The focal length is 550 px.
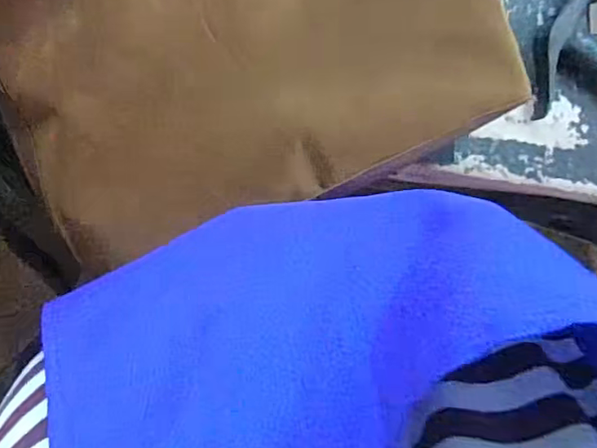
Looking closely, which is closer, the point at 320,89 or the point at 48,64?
the point at 48,64

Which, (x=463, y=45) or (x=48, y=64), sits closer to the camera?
(x=48, y=64)

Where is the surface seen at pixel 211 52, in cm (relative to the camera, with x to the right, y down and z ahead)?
(-5.8, -11.4, 34.7)

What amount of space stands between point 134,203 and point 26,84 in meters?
0.104

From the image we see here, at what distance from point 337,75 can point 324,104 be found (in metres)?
0.023

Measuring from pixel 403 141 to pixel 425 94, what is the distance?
0.036 metres

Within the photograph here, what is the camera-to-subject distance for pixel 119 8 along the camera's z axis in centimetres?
31.9

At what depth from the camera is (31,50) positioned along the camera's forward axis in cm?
31.3

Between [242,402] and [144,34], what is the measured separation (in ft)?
0.787

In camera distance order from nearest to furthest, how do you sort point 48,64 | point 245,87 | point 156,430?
point 156,430 < point 48,64 < point 245,87

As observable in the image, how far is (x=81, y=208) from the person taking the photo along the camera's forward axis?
33.6 centimetres

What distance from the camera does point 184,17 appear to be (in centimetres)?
33.8

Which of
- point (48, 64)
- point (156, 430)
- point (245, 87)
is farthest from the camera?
point (245, 87)

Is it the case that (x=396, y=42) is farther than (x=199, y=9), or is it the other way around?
(x=396, y=42)

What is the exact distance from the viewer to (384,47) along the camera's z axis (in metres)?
0.375

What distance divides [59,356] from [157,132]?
172 mm

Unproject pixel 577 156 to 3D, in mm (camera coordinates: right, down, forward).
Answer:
(242, -64, 530)

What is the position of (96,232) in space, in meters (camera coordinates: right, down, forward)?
(-0.132, 0.005, 0.341)

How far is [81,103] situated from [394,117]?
0.669 feet

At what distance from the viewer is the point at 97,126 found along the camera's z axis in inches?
12.97

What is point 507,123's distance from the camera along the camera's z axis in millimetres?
509

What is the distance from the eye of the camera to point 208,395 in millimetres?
195

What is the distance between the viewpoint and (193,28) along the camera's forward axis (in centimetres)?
34.2
